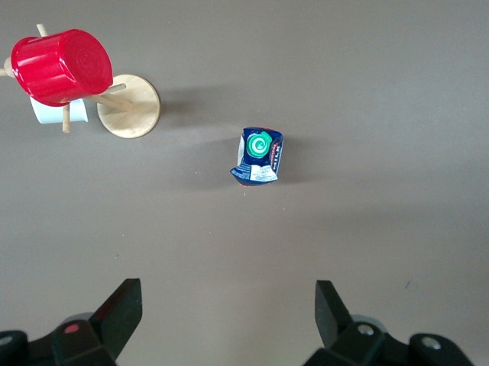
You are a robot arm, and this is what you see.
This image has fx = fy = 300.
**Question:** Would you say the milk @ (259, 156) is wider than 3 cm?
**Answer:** yes

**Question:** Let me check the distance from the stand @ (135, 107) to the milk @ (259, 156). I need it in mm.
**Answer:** Straight line: 320 mm.

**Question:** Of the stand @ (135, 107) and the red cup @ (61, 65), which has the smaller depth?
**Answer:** Pretty sure it's the red cup.

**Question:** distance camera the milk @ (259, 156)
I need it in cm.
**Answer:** Looks like 40.5 cm.

